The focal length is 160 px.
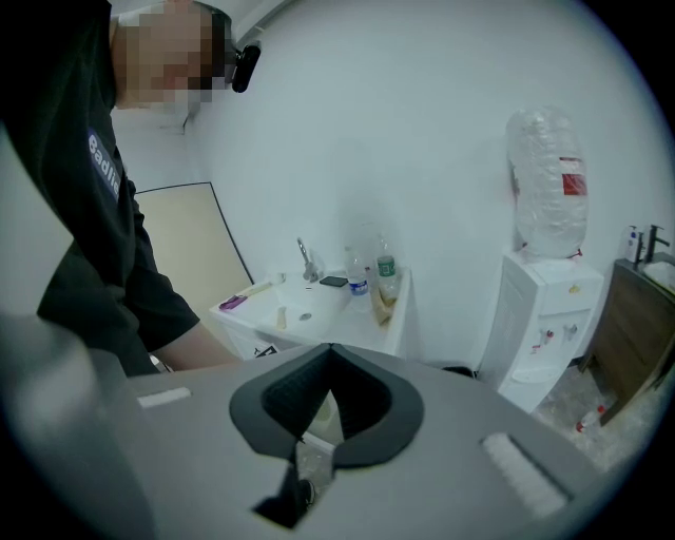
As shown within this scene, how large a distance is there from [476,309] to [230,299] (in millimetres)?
1364

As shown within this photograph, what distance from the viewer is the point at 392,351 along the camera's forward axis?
12.73 inches

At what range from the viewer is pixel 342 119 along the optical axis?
1.865ft

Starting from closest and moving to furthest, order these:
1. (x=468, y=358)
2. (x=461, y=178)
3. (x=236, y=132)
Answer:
(x=461, y=178)
(x=468, y=358)
(x=236, y=132)

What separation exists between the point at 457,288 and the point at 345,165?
75.5cm

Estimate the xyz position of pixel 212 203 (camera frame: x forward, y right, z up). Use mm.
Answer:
(1156, -1101, 565)

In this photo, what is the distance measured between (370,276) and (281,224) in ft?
2.086

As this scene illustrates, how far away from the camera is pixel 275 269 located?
1.127 m

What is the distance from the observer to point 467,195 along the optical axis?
47.7 cm

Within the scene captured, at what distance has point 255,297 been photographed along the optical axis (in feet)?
3.029

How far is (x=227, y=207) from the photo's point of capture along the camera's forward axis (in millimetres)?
1154

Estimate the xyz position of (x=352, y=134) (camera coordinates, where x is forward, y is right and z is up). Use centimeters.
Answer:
(58.0, 7.3, 57.9)

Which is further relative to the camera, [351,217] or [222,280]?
[222,280]

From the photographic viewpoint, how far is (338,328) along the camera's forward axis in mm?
484

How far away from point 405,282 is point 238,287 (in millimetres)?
1291

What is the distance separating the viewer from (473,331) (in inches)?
25.04

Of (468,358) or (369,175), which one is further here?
(468,358)
